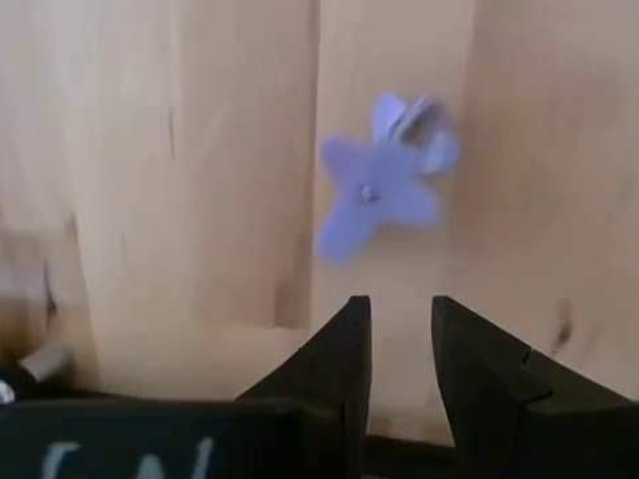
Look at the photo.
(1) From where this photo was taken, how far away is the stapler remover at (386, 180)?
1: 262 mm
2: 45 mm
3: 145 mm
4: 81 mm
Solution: 3
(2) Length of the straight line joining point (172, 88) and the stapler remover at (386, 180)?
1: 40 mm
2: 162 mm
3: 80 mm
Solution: 3
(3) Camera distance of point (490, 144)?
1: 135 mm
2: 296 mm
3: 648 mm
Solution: 1
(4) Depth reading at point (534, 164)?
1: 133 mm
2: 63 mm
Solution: 1
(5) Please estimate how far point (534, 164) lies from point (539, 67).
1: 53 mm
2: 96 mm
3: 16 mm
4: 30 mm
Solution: 4
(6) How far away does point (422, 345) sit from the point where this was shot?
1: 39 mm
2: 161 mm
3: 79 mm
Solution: 2
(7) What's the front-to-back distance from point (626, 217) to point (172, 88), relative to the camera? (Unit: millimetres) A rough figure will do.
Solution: 23 mm
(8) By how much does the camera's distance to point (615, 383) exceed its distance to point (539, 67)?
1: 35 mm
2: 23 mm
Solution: 2
